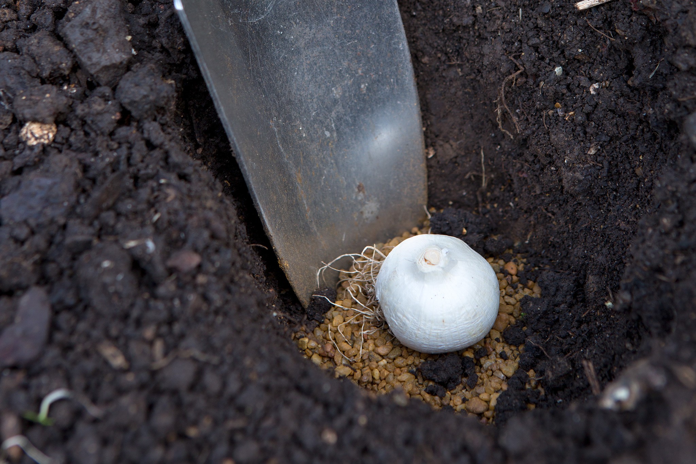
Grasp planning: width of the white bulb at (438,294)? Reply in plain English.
Just about 0.045 m.
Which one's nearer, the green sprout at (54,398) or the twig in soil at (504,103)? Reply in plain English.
the green sprout
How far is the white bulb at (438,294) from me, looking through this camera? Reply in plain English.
Maybe 0.212 m.
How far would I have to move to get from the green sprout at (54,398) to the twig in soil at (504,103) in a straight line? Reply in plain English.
Close to 0.208 m.
